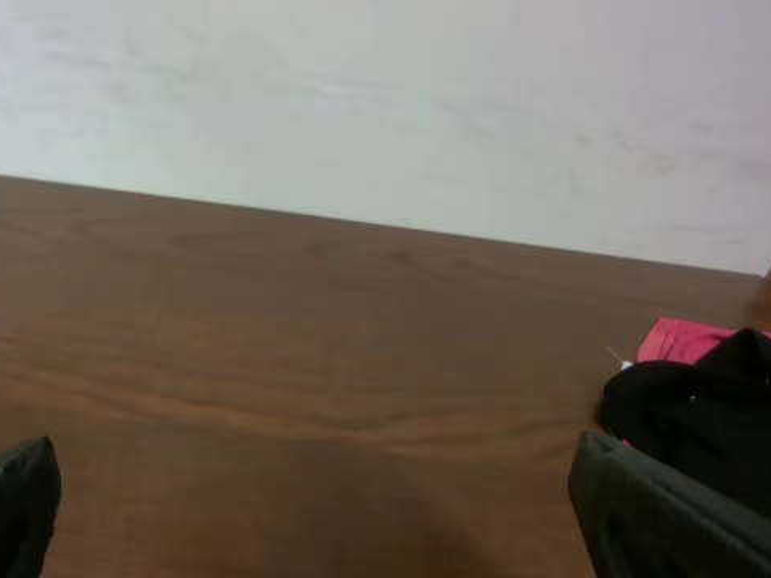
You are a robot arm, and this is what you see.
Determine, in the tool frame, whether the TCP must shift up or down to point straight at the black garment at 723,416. Down.
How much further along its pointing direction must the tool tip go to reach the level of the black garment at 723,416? 19.2 centimetres.
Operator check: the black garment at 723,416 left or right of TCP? Right.
